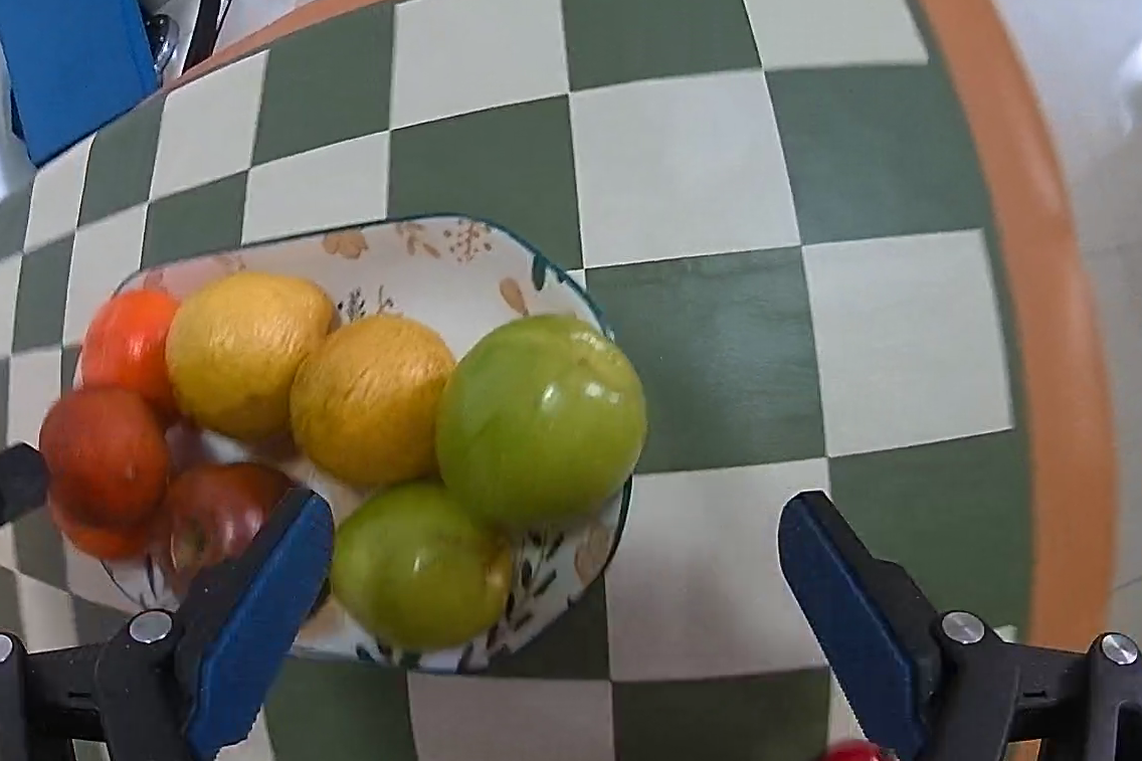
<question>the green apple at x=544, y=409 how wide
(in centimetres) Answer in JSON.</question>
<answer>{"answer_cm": 6.0}</answer>
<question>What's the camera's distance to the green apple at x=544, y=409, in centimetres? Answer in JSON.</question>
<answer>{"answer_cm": 14.9}</answer>
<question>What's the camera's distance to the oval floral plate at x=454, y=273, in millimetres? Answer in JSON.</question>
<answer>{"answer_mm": 222}</answer>
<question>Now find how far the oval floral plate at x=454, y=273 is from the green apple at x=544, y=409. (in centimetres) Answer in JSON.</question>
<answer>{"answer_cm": 8.9}</answer>
